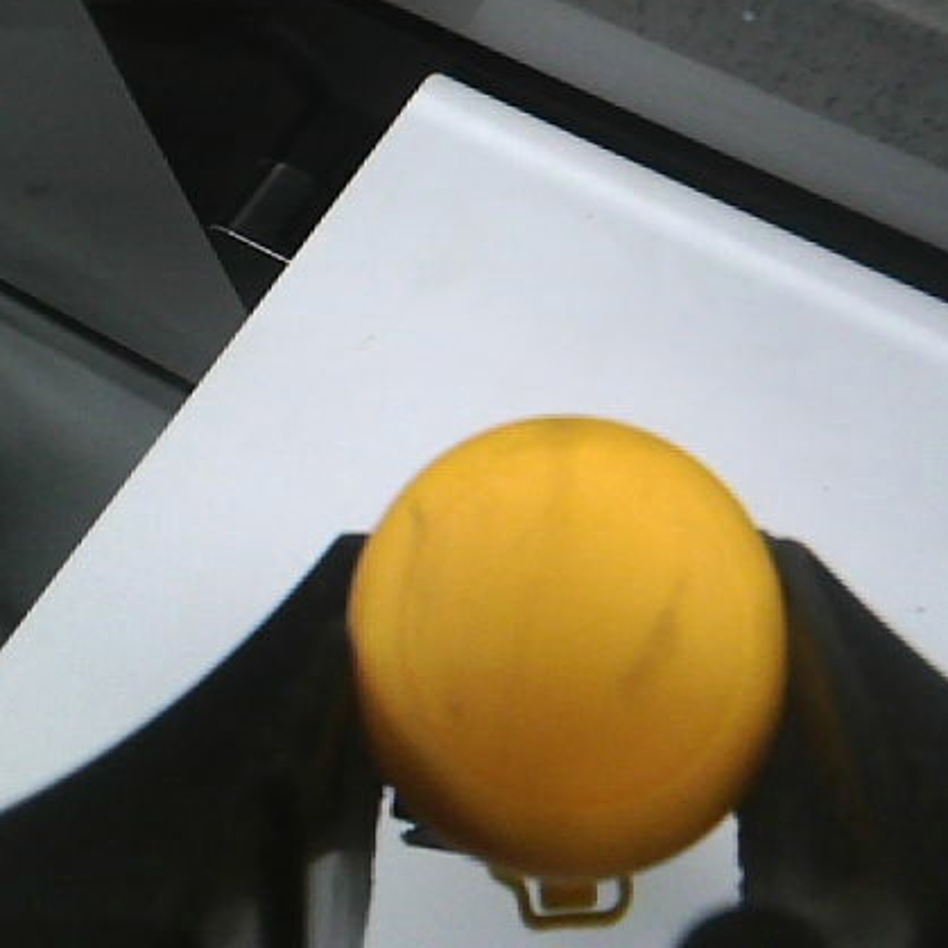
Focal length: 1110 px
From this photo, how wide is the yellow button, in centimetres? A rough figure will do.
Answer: 4 cm
